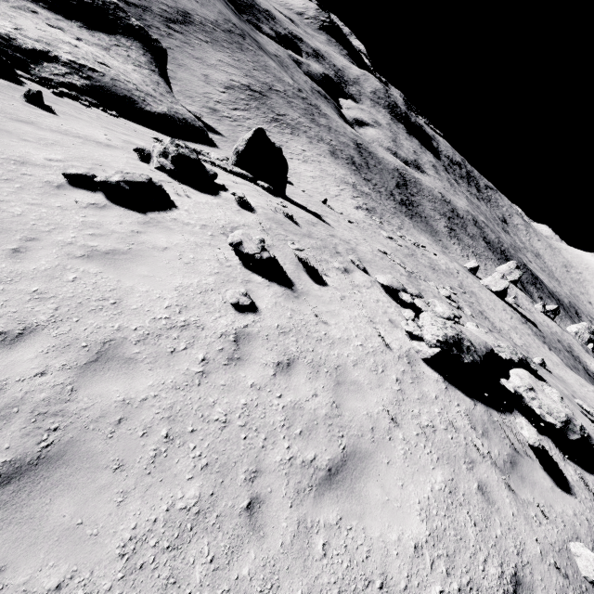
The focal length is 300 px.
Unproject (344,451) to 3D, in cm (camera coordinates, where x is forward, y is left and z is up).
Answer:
(507, -82, -264)

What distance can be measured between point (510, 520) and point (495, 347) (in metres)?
5.08

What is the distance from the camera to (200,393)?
186 inches

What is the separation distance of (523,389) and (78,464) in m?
9.29

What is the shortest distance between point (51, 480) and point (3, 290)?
10.2ft

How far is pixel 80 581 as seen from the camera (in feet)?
9.82

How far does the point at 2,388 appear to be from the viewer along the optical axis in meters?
3.76

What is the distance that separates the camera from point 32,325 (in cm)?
445

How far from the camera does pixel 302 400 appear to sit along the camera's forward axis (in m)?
5.40

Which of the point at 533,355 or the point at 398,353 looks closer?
the point at 398,353

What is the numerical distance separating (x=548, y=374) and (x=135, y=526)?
18596mm

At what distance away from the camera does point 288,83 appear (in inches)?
2805

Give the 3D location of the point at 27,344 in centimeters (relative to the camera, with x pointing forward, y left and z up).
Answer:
(423, 384, -68)

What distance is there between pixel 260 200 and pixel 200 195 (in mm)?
2686

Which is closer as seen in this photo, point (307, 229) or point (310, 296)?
point (310, 296)

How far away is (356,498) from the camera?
4.63 meters

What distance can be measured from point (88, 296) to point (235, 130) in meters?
38.8

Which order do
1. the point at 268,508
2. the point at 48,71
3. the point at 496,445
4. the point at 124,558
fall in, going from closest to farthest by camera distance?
1. the point at 124,558
2. the point at 268,508
3. the point at 496,445
4. the point at 48,71

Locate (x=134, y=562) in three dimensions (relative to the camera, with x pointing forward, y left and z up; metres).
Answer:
(3.23, 1.77, -2.89)

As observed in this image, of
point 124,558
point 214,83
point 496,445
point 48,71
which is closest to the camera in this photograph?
point 124,558

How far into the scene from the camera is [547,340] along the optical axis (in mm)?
34156

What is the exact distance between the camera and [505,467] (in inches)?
236
